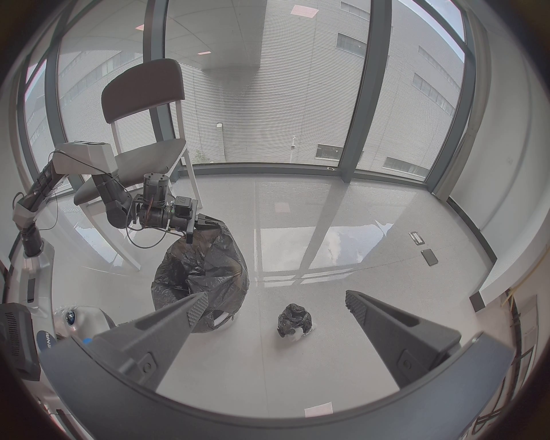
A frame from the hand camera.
Q: depth from camera for pixel <189, 132>
A: about 942mm
Q: Not the pixel distance, the real one: how far is pixel <201, 251> from pixel <356, 128>?
A: about 1303mm
Q: Tell me the distance from the viewpoint to pixel <356, 128>.
A: about 961mm
Q: Which one's nearer, pixel <317, 312> or pixel <185, 105>?
A: pixel <317, 312>
Q: What's the depth to pixel <312, 183>?
A: about 1147mm
Q: What is the depth value of pixel <223, 242>?
A: about 325mm
